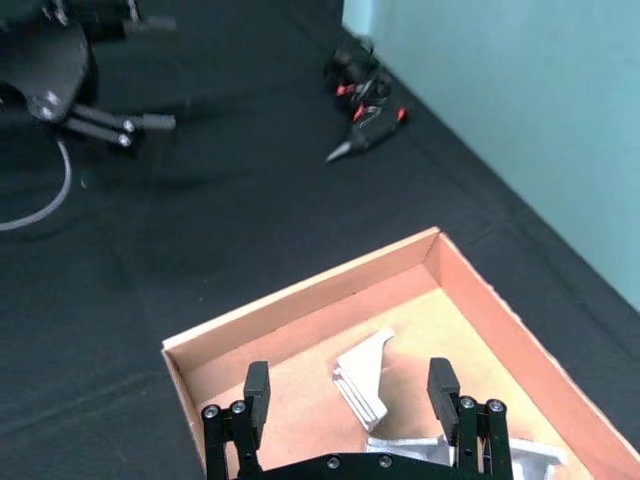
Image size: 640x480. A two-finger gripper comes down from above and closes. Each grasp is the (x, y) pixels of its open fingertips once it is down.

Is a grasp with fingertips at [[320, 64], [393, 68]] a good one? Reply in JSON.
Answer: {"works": false, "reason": "off_balance"}

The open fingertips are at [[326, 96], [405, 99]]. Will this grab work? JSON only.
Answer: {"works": true}

